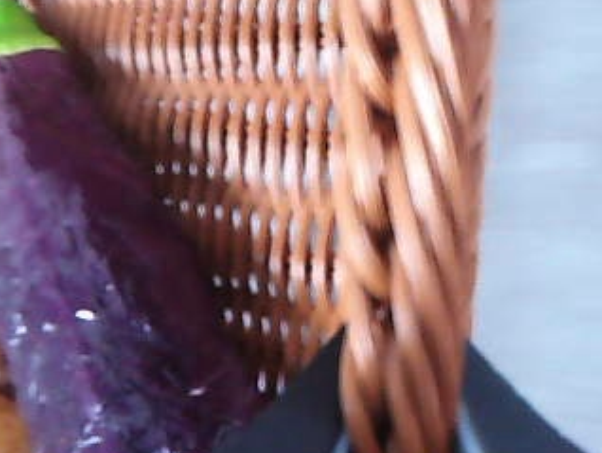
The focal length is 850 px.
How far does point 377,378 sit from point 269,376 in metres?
0.087

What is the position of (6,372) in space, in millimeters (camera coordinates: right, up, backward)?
(-77, -38, -243)

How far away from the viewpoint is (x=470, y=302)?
0.099 meters

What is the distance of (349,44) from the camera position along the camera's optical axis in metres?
0.098

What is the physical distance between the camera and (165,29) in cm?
19.6

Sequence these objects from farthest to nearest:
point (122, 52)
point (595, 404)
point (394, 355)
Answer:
point (595, 404) > point (122, 52) > point (394, 355)

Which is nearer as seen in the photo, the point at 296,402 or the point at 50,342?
the point at 296,402

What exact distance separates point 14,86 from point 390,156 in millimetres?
125

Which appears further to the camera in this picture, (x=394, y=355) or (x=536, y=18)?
(x=536, y=18)

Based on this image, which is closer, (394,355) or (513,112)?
(394,355)

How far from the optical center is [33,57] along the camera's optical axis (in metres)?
0.204

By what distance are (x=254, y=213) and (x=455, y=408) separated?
91 millimetres

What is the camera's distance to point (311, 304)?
0.562 feet

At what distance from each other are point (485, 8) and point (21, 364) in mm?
122

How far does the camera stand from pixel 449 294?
96 millimetres

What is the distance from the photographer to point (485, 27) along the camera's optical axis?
94mm

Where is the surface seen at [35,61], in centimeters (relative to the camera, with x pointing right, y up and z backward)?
(-6.0, 3.8, -20.3)

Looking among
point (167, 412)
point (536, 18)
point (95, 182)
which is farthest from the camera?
point (536, 18)

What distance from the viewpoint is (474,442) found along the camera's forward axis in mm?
93

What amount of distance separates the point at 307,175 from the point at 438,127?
0.079m

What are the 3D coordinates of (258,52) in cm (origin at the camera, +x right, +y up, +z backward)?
(-0.9, 3.6, -17.9)

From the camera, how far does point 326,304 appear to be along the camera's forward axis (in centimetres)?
16.8

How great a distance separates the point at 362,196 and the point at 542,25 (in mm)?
204
